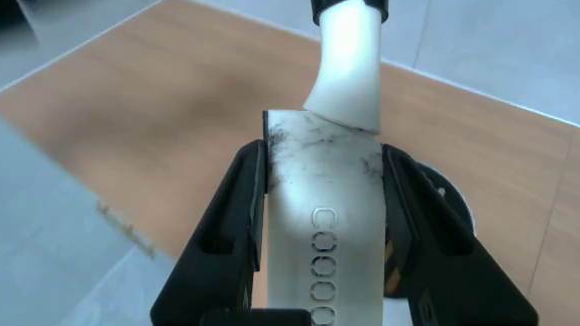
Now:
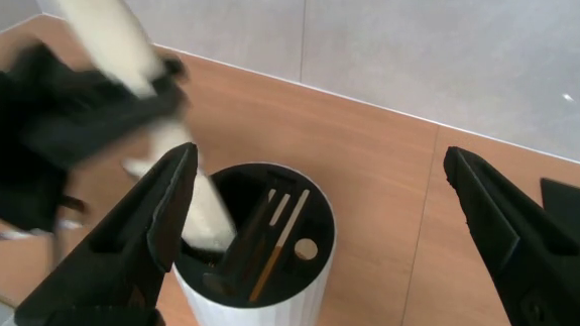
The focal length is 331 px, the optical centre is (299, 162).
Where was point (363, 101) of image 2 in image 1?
[484, 93]
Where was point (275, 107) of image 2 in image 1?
[386, 94]
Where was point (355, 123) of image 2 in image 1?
[473, 117]
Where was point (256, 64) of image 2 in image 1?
hidden
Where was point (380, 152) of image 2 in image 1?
[501, 152]
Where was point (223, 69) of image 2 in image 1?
hidden
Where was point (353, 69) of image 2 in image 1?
[479, 58]
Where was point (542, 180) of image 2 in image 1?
out of view
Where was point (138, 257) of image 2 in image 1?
on the gripper
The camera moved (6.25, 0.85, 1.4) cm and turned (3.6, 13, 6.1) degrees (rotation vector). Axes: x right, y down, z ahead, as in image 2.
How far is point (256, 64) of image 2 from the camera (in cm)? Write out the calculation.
In image 1: hidden, so can't triangulate
Depth by eye ~ 79.9 cm
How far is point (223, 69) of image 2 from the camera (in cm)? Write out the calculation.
In image 1: hidden, so can't triangulate
Depth by eye ~ 83.6 cm
